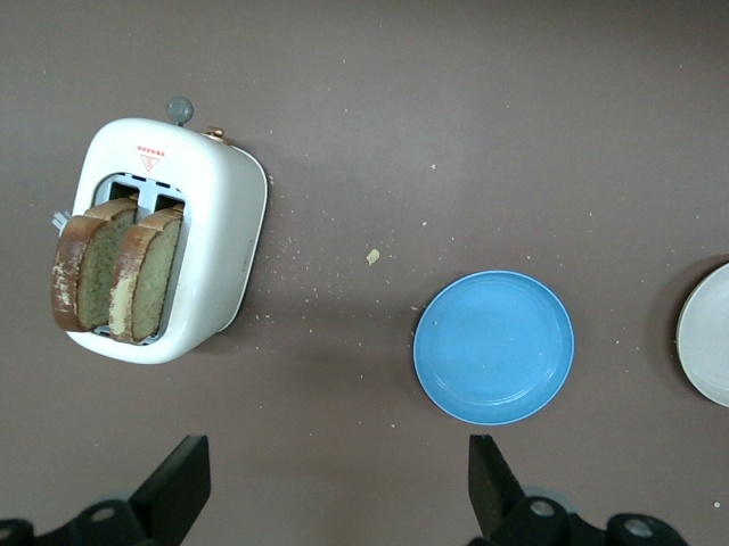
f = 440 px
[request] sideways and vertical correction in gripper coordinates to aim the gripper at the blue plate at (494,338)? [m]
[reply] right: 0.169 / down: 0.048
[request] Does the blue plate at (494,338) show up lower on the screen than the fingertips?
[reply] no
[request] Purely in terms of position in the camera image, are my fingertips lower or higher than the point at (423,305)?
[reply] lower
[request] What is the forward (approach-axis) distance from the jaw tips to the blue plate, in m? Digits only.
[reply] 0.391
